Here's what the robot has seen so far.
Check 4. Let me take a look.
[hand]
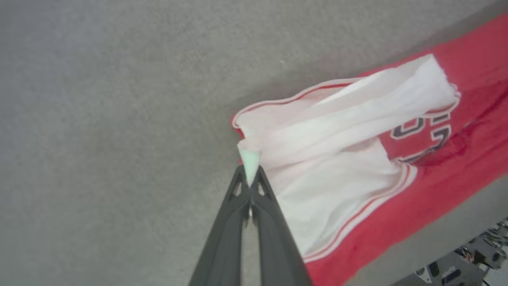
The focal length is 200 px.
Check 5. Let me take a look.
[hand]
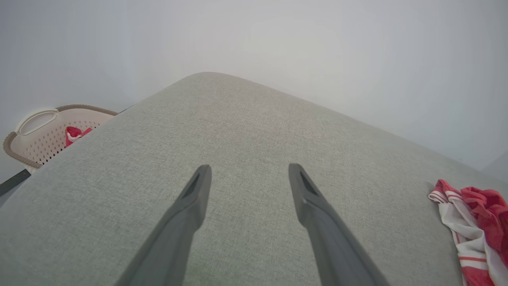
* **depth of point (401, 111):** 603 mm
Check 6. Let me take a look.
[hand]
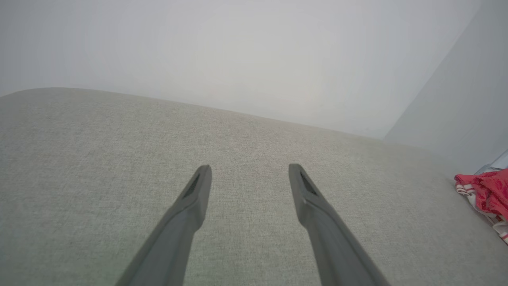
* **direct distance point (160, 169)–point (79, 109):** 176 mm
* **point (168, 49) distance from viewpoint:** 448 mm
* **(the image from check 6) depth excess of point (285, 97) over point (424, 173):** 221 mm
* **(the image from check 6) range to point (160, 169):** 211 mm
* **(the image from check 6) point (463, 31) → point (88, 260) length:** 943 mm
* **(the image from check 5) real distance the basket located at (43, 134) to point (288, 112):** 641 mm
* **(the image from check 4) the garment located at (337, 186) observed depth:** 176 mm
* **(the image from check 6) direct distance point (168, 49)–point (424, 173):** 588 mm
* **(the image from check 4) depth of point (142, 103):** 191 mm
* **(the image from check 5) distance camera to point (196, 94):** 367 mm
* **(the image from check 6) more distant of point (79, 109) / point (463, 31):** point (463, 31)
